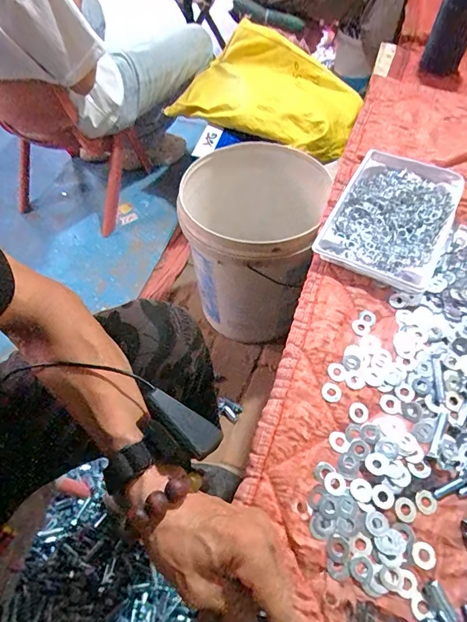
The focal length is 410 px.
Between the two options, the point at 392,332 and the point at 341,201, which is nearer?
the point at 392,332

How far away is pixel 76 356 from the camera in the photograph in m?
0.363

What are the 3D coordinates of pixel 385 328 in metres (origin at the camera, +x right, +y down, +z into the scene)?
(0.189, 0.021, 0.503)

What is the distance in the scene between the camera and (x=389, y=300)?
52.6 centimetres

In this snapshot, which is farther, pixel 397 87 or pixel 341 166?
pixel 397 87

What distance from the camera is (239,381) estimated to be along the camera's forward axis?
0.975 meters

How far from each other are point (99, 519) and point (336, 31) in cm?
144.1

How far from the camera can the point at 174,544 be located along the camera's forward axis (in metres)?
0.293

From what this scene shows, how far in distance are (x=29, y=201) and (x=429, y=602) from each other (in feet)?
4.088

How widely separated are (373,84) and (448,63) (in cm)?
17.9

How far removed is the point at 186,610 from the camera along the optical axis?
673 millimetres

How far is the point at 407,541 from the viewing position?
1.234 feet

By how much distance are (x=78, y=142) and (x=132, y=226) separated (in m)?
0.281

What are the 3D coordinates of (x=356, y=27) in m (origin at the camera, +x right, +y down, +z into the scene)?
(0.342, -0.792, 1.131)

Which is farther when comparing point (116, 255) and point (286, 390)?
point (116, 255)

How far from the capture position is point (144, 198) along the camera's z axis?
4.021ft

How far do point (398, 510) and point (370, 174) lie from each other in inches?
18.37

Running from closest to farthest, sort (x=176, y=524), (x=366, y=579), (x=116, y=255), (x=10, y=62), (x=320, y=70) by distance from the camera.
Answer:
1. (x=176, y=524)
2. (x=366, y=579)
3. (x=10, y=62)
4. (x=320, y=70)
5. (x=116, y=255)

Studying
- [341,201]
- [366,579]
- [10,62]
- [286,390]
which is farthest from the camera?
[10,62]

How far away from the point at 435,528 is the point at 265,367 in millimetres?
614

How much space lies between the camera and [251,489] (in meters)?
0.406

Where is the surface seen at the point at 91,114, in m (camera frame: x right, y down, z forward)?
(-0.318, -0.442, 0.910)

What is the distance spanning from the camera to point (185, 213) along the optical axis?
73.5 centimetres
